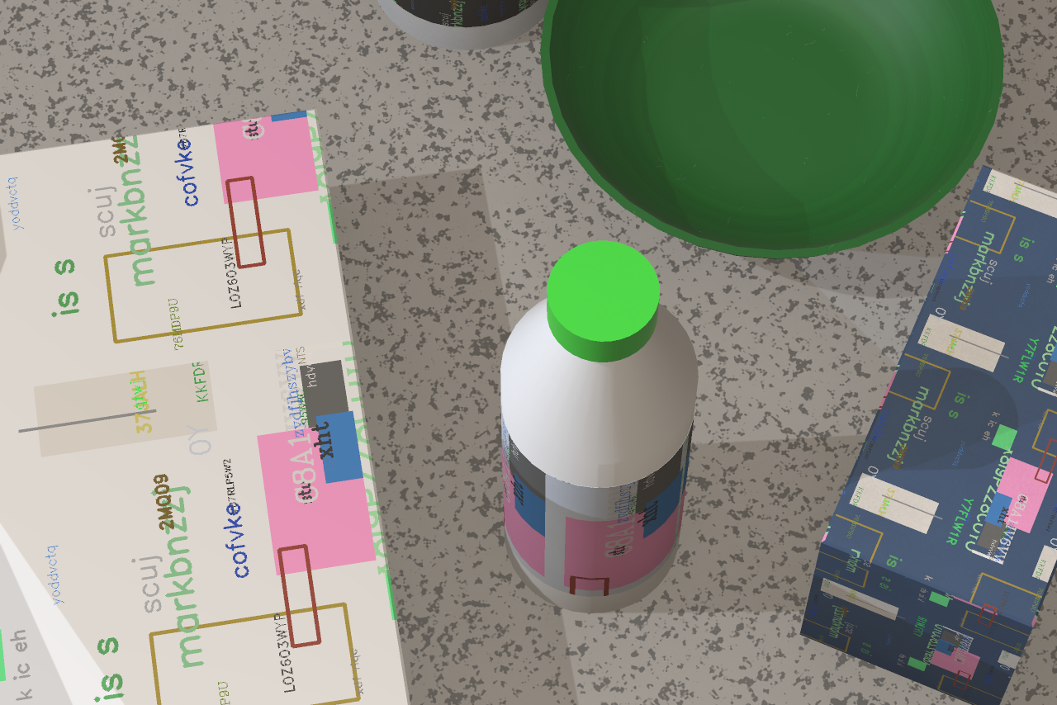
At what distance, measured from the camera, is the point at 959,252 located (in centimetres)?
92.1

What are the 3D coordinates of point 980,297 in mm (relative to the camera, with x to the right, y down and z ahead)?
(135, -16, 915)

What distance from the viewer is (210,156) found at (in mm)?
964

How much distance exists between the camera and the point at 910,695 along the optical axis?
94.4 cm

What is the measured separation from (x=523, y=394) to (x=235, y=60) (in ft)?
0.800

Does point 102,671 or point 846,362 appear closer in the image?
point 102,671

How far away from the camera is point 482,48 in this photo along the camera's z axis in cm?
104.3

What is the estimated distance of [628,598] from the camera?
951 millimetres

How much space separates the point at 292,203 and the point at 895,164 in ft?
0.669

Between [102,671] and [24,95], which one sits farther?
[24,95]

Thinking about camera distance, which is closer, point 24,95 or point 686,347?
point 686,347

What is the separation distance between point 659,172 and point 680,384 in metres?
0.180

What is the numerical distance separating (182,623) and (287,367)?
0.087 m

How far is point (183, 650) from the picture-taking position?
2.934 ft

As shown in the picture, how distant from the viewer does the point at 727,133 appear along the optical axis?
102.4cm

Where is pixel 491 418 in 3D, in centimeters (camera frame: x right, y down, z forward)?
(-1.2, 2.1, 98.4)

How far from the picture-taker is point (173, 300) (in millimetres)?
943
